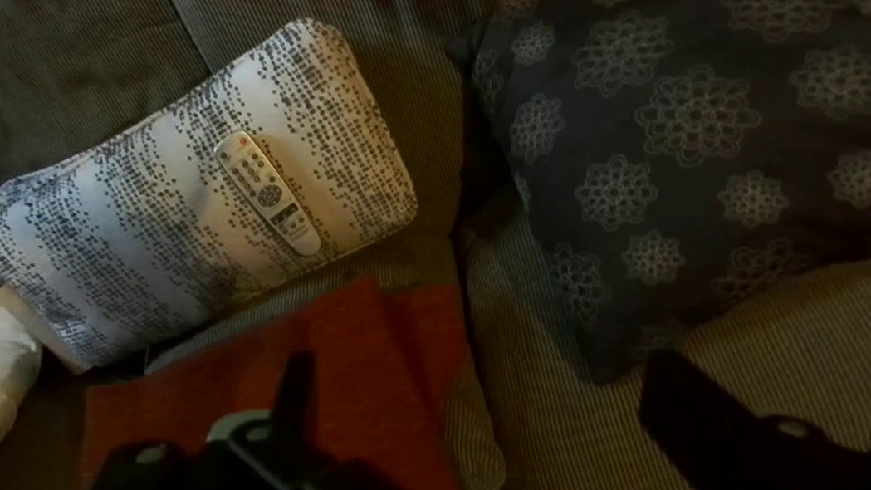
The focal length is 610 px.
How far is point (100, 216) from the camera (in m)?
0.739
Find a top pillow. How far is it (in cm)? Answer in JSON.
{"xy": [691, 115], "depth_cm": 58.7}
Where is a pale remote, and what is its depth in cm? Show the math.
Position in the image: (237, 152)
Endpoints: (226, 138), (313, 253)
Span in the image = √((313 - 226)² + (253 - 138)²) = 144 px
True span ≈ 16.5 cm
Distance = focal length · true span / span in the image = 610 · 16.5 / 144 = 69.9 cm
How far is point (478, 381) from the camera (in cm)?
74.9
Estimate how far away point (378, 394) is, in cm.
63.9
